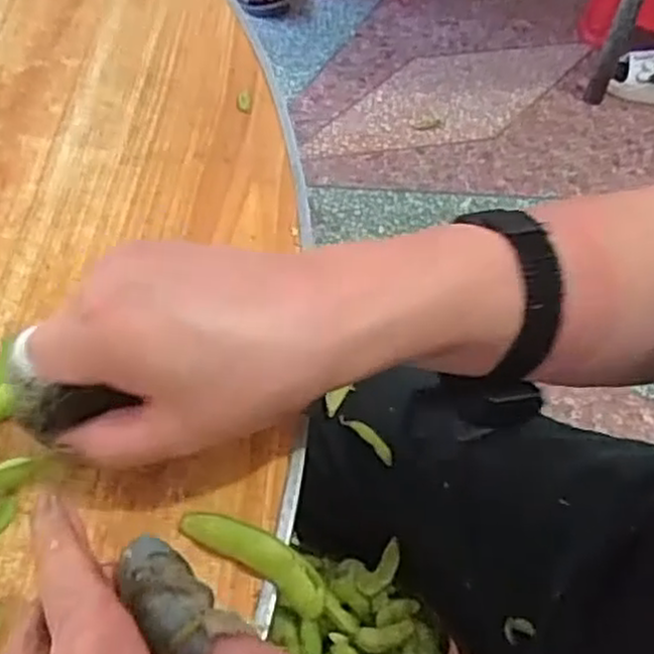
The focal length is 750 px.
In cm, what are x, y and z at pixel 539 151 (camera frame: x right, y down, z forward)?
(38.6, -32.4, 139.8)

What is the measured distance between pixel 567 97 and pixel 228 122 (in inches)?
48.70

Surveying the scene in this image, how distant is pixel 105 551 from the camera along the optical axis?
0.921 ft

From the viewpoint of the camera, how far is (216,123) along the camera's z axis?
1.331 ft

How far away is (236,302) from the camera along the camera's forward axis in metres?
0.26

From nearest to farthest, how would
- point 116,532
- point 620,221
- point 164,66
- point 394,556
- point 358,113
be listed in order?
1. point 116,532
2. point 620,221
3. point 164,66
4. point 394,556
5. point 358,113

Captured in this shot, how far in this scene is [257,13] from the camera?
5.066ft

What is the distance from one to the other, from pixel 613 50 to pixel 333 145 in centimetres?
54.1

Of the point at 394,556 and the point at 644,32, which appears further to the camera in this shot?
the point at 644,32

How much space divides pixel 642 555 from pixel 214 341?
330 millimetres

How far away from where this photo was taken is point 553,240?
31.1cm

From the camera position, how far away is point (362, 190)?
4.377 feet

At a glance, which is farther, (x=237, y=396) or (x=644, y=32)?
(x=644, y=32)

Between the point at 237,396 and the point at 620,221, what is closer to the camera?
the point at 237,396

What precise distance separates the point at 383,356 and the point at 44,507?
0.12 m

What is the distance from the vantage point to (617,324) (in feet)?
1.03

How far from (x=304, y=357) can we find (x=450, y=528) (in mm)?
336

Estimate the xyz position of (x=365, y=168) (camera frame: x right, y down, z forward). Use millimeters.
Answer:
(65, -287, 1358)

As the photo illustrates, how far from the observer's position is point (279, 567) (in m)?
0.27

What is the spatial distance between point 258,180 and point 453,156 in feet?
3.47

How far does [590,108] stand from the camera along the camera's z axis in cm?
146.3

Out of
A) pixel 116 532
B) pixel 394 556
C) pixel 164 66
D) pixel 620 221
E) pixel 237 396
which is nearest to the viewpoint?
pixel 237 396

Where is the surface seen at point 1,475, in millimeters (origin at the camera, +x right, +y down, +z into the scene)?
(-121, 54, 273)
